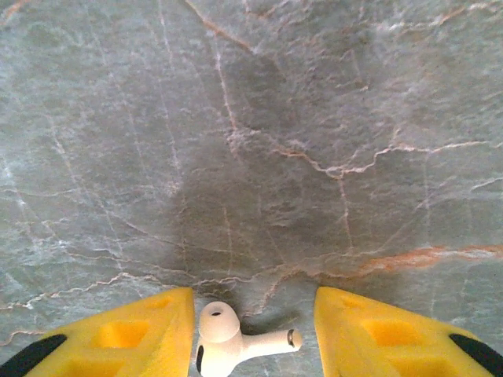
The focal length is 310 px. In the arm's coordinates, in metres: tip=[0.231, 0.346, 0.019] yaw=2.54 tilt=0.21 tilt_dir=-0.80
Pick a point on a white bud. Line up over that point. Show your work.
White bud: at (236, 342)
Going straight down, the gripper lands at: (257, 296)
Error right in the image ≈ -0.005 m
Error up in the image ≈ -0.013 m
Image right, in the arm's axes = (cos(yaw), sin(yaw)) = (cos(2.54), sin(2.54)) = (-0.824, 0.566)
Image up, in the arm's axes = (-sin(yaw), cos(yaw)) = (-0.566, -0.824)
Move = error right * image right + error up * image up = -0.005 * (-0.824, 0.566) + (-0.013) * (-0.566, -0.824) = (0.011, 0.008) m
New position = tip + move = (0.231, 0.346) + (0.011, 0.008) = (0.242, 0.354) m
Length of the move = sqrt(0.011^2 + 0.008^2) = 0.014 m
Lined up to begin with (within 0.02 m)? 0.014 < 0.02, so yes
